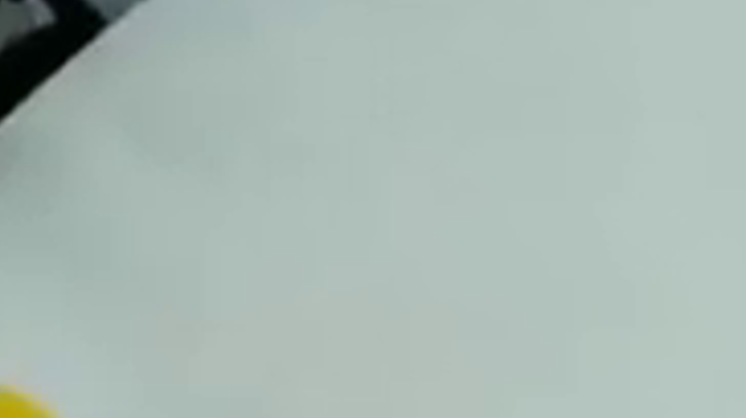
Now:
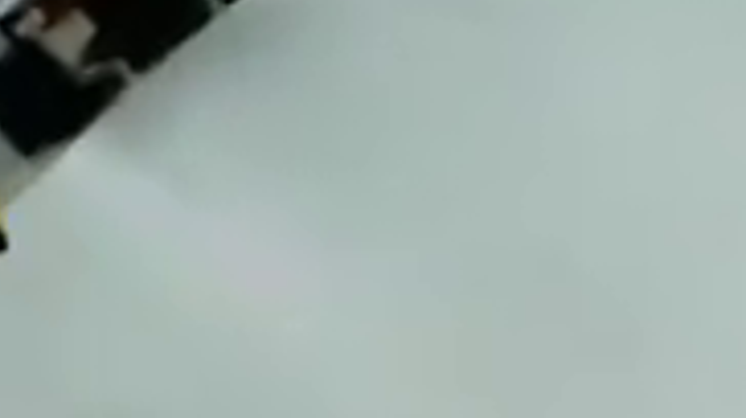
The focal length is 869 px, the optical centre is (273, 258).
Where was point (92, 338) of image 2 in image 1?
out of view
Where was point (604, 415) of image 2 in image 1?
out of view
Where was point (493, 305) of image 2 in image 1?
[109, 364]
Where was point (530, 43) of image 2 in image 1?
[185, 152]
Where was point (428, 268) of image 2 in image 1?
[72, 343]
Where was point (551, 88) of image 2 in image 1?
[189, 188]
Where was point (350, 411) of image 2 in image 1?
out of view
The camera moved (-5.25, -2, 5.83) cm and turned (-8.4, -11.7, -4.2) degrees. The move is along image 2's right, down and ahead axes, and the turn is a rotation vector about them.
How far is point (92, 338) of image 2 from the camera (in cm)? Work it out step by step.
Same point in image 1: out of view, so can't triangulate
Depth by eye: about 33.7 cm
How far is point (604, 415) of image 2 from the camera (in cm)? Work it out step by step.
Same point in image 1: out of view, so can't triangulate
Depth by eye: about 17.0 cm
